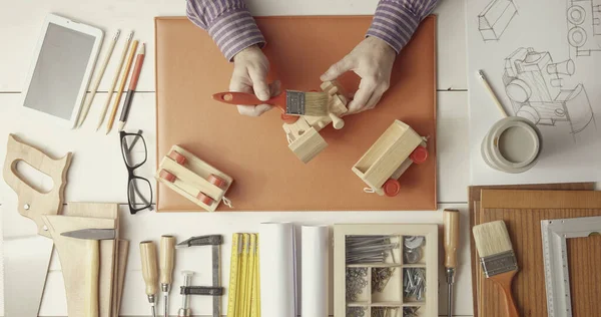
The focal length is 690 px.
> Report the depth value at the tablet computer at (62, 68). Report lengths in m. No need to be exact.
~1.3m
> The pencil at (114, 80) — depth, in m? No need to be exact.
~1.3m
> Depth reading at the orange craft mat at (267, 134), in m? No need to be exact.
~1.2m
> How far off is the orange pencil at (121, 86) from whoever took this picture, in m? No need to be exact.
~1.3m
